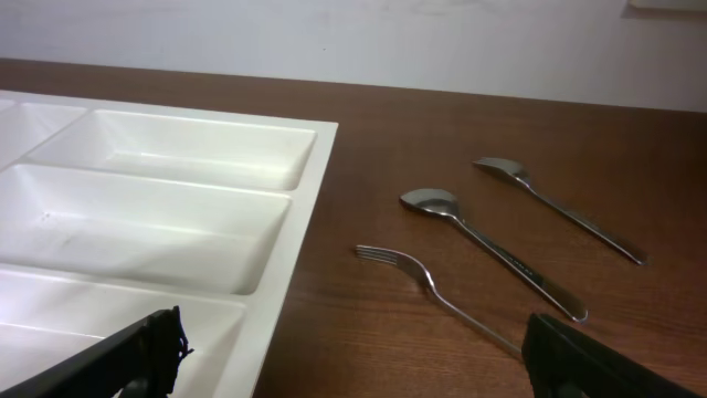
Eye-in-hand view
Operator: Which one is deeper in the image, the surface at [95, 62] or the surface at [324, 289]?
Robot: the surface at [95, 62]
Operator: what is distance of the surface at [179, 119] to the camera
Robot: approximately 37.2 cm
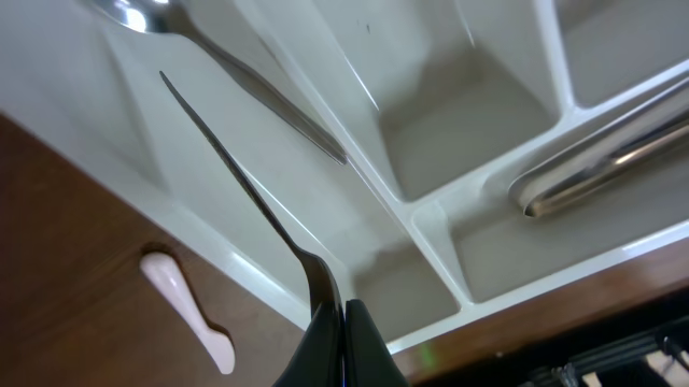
Operator: Which one is deeper in the image, the surface at [453, 116] or the surface at [593, 220]?
Robot: the surface at [593, 220]
Operator: what is distance of the surface at [419, 363] to the camera
Robot: approximately 36.4 cm
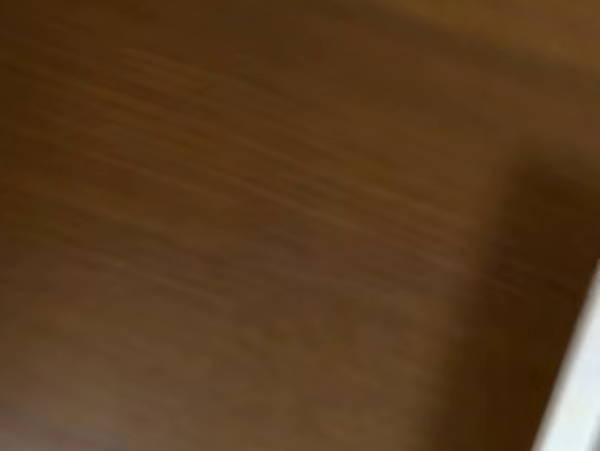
Operator: what is distance of the surface at [564, 78] to the camera
Robot: approximately 26.9 cm
